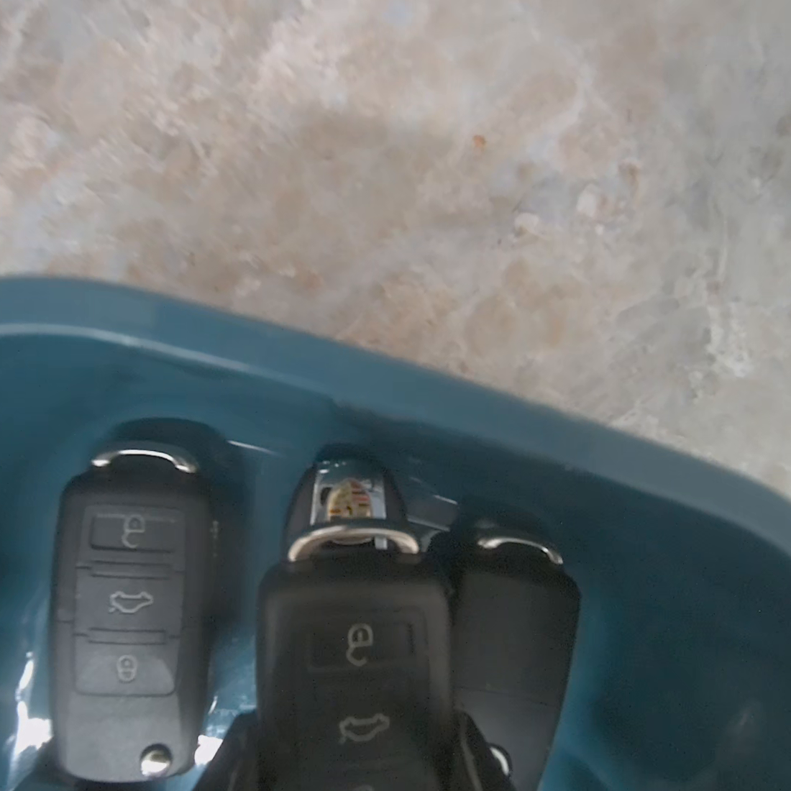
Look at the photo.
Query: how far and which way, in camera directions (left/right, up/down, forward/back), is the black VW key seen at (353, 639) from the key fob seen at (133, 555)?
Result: 4.6 cm to the right; 1.0 cm down; 1.8 cm back
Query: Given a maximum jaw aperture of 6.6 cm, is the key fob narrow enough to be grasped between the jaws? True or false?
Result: true
